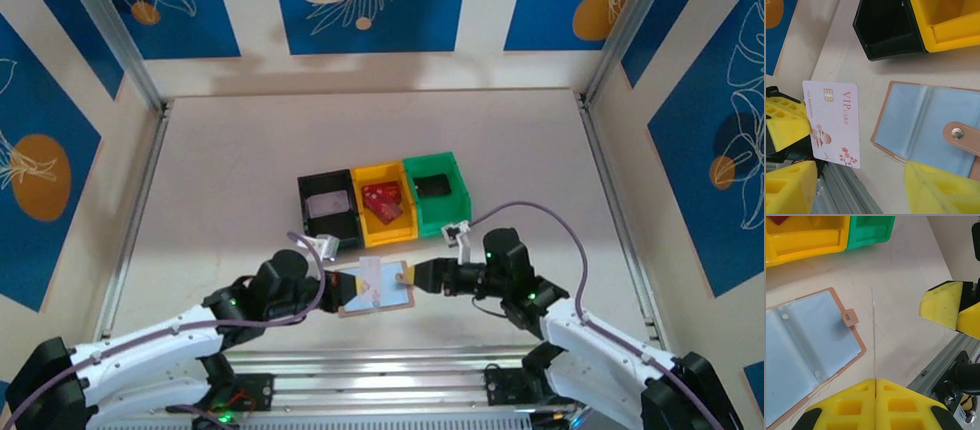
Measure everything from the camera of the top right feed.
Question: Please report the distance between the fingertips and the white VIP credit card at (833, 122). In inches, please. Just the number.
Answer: 2.9

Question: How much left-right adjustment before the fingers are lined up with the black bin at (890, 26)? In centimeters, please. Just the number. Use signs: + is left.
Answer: -5.3

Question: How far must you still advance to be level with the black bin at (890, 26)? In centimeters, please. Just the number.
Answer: 27.3

